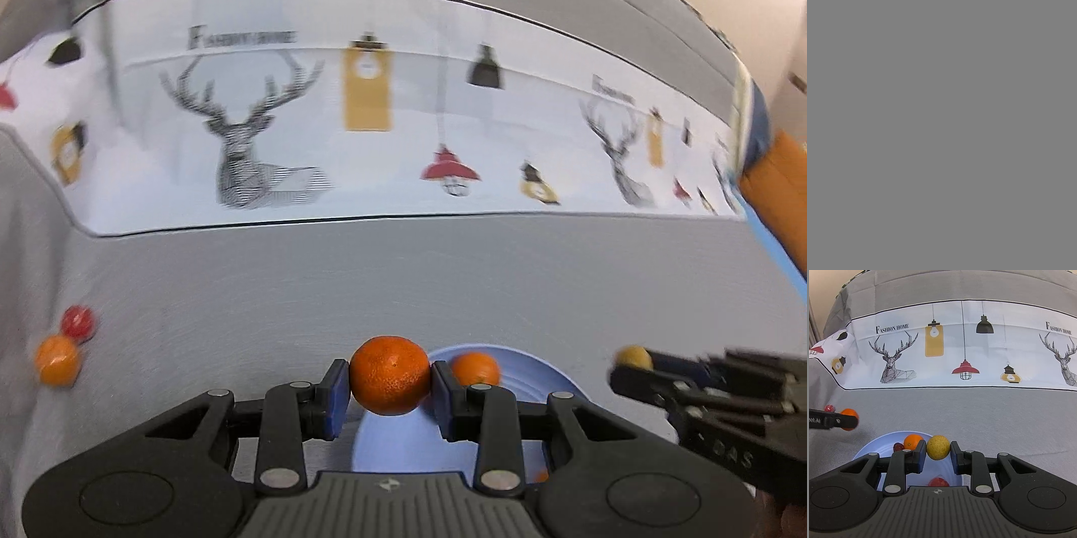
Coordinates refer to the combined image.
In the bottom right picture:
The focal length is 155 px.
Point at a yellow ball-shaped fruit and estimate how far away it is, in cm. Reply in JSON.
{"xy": [938, 447], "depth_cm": 13.7}
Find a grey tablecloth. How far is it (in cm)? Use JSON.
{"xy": [1001, 418], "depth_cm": 31.5}
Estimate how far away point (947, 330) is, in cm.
46.2
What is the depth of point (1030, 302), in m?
0.369
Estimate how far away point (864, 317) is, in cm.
47.2
